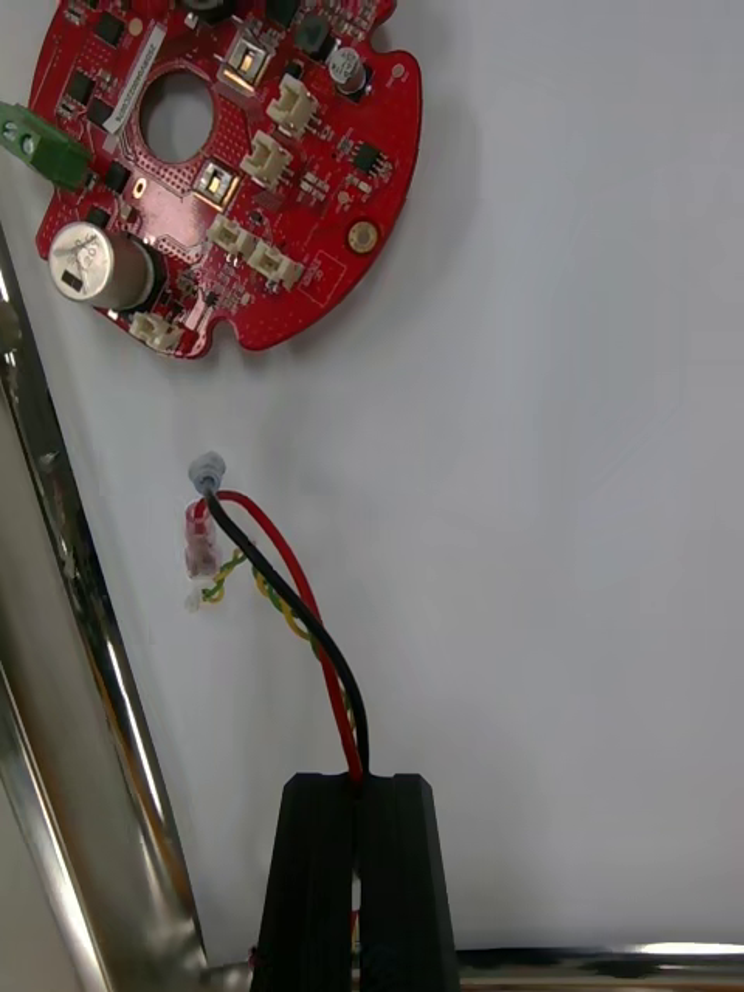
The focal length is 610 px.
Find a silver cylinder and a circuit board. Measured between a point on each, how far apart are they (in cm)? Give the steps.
Silver cylinder: pixel (81, 264), depth ~ 12.3 cm
Circuit board: pixel (309, 152), depth ~ 12.3 cm
Offset in the image plane ~ 5.1 cm
Depth offset = 12.3 - 12.3 = 0.0 cm
Straight-line distance = sqrt(offset in the image plane**2 + depth offset**2) = sqrt(5.1**2 + 0.0**2) = 5.1 cm
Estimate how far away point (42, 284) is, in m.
0.150
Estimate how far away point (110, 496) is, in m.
0.163
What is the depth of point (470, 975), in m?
0.182
